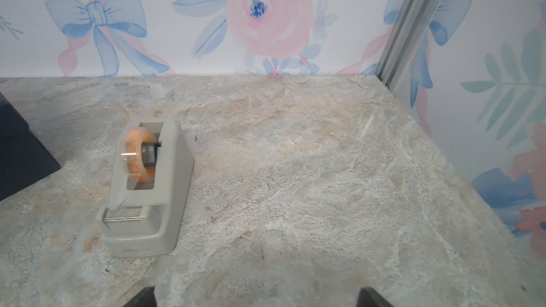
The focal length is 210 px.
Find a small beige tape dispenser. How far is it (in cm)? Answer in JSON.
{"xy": [139, 222], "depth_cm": 15.3}
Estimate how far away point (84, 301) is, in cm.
15.7
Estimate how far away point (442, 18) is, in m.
0.323
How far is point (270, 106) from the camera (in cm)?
32.4
